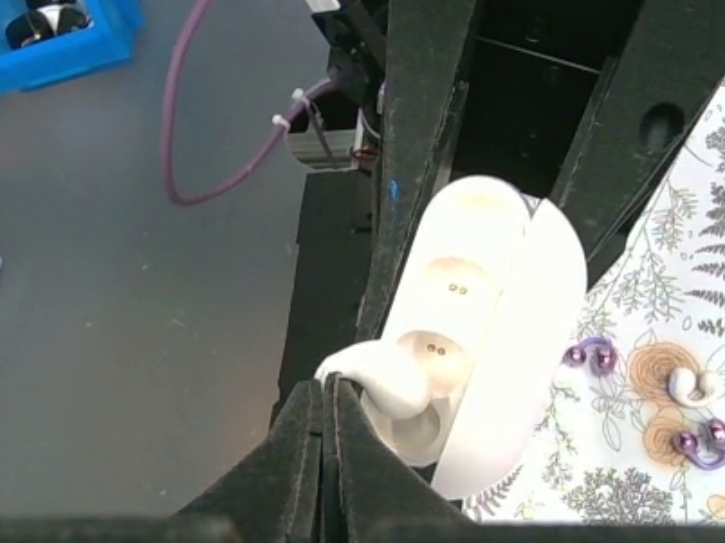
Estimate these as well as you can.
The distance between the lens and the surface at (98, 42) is 65.0cm.
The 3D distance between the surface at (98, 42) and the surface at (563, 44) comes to 58.3cm.
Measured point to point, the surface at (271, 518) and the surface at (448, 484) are 7.2cm apart.
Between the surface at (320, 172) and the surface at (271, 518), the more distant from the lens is the surface at (320, 172).
